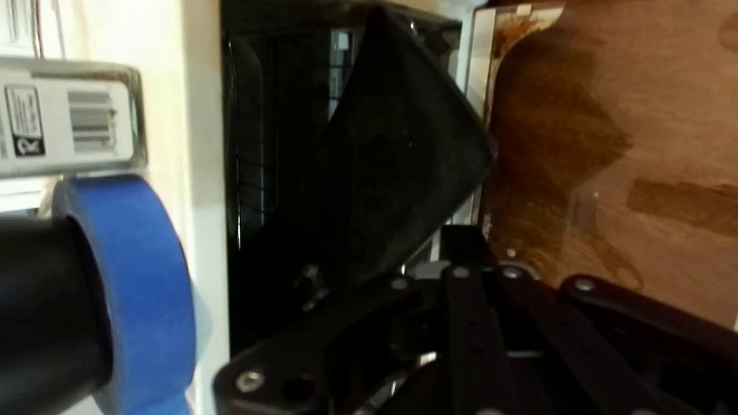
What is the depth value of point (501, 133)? About 0.286 m.
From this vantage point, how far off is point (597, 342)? About 0.090 m.
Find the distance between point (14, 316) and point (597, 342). About 0.179 m.
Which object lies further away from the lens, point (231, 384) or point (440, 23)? Point (440, 23).
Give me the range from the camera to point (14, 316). About 0.152 m.
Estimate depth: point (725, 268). About 0.213 m.
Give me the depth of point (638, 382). About 0.075 m.
